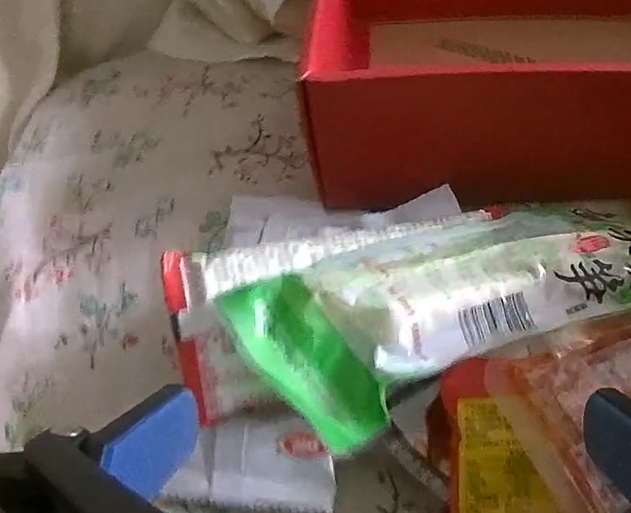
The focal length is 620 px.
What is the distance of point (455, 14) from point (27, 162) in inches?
11.19

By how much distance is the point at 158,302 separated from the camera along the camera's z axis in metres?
0.265

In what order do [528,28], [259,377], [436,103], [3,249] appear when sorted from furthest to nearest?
[528,28]
[3,249]
[436,103]
[259,377]

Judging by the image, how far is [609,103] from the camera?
0.702 ft

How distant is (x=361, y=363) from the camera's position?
0.602 ft

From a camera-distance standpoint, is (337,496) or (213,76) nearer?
(337,496)

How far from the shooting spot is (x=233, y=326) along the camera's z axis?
0.641 feet

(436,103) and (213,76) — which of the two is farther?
(213,76)

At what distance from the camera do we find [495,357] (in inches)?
7.33

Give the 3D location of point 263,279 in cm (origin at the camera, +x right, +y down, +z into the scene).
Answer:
(-1.7, 0.8, 20.4)

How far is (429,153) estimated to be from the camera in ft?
0.793

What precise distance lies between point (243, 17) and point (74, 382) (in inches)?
9.17

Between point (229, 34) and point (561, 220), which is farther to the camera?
point (229, 34)

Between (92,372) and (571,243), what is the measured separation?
19.9 cm

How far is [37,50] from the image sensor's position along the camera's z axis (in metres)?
0.383

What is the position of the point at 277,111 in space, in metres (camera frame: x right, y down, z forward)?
(-0.022, -0.080, 0.333)

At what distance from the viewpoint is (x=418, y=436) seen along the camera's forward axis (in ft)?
0.650

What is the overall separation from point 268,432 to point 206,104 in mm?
212

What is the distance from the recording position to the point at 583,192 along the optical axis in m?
0.252

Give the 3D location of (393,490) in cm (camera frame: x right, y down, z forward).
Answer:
(2.5, 7.8, 19.5)

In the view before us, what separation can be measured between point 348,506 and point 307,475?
1.8cm

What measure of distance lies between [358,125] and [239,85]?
14.8 cm

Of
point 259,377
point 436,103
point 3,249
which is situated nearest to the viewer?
point 259,377
